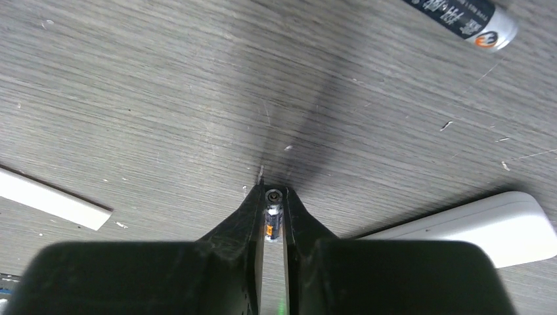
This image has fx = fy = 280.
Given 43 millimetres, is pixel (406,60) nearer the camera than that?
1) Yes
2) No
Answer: 2) No
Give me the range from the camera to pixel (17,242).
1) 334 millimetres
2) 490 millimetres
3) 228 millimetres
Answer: 3) 228 millimetres
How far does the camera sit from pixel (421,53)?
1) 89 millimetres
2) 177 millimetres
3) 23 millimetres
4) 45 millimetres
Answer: 1) 89 millimetres
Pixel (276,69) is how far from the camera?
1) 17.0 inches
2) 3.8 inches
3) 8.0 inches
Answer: 2) 3.8 inches
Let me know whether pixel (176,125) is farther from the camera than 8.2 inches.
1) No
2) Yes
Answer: 1) No
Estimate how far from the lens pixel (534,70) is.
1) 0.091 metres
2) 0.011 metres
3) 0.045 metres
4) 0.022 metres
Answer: 1) 0.091 metres
